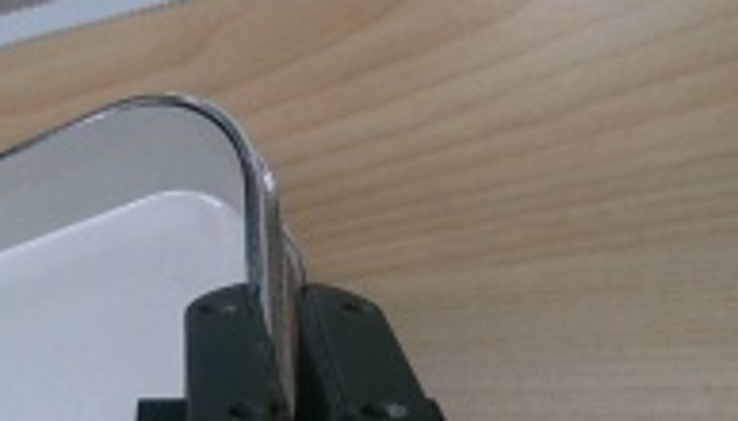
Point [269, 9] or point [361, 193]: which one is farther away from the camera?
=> point [269, 9]
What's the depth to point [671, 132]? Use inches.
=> 6.7
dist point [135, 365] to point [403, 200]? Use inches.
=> 2.5
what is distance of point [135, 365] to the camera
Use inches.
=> 6.2
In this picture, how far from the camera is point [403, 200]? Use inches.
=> 6.9
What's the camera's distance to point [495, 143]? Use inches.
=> 7.0
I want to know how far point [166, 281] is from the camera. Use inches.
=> 6.5
